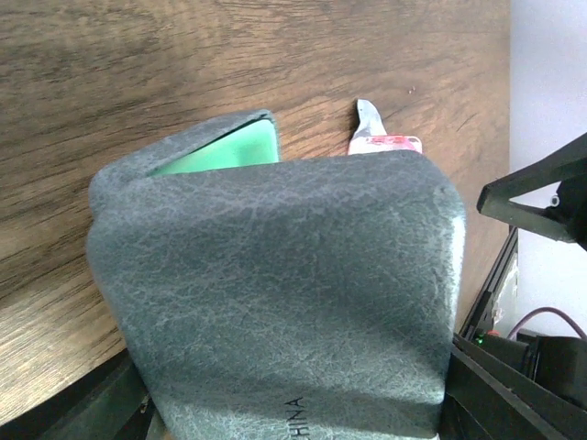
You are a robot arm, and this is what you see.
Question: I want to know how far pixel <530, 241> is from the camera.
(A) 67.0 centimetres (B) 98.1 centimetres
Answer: A

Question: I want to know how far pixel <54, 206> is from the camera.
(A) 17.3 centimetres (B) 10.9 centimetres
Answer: B

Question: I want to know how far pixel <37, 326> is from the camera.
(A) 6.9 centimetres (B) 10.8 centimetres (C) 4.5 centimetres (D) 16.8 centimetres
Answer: B

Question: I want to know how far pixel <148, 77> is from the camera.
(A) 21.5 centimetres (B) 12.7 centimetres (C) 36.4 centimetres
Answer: B

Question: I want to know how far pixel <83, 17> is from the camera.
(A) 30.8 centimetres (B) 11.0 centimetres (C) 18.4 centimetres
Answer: B

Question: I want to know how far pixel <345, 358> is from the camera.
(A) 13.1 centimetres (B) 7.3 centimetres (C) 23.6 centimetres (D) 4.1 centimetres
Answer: B

